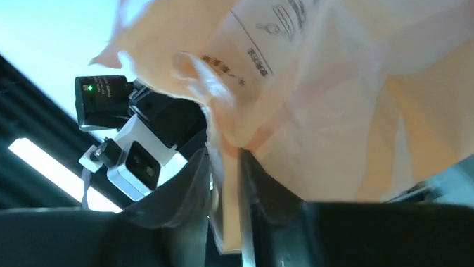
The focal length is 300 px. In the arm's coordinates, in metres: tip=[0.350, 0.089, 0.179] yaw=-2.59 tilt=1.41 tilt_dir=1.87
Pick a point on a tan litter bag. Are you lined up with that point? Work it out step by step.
Tan litter bag: pixel (355, 76)
Going straight down, the gripper lands at: (249, 135)
Error right in the image ~ 0.003 m
Error up in the image ~ -0.008 m, after correcting for the viewing angle (in raw pixels, the point is above the landing spot)
Image right, in the arm's axes = (cos(yaw), sin(yaw)) = (cos(-2.59), sin(-2.59)) = (-0.852, -0.524)
Image up, in the arm's axes = (-sin(yaw), cos(yaw)) = (0.524, -0.852)
Move = error right * image right + error up * image up = 0.003 * (-0.852, -0.524) + (-0.008) * (0.524, -0.852) = (-0.007, 0.005) m
Target = tip + move = (0.350, 0.089) + (-0.007, 0.005) = (0.343, 0.094) m
Distance to move = sqrt((-0.007)**2 + 0.005**2) = 0.009 m
Lined up (within 0.02 m)? 0.009 < 0.02, so yes
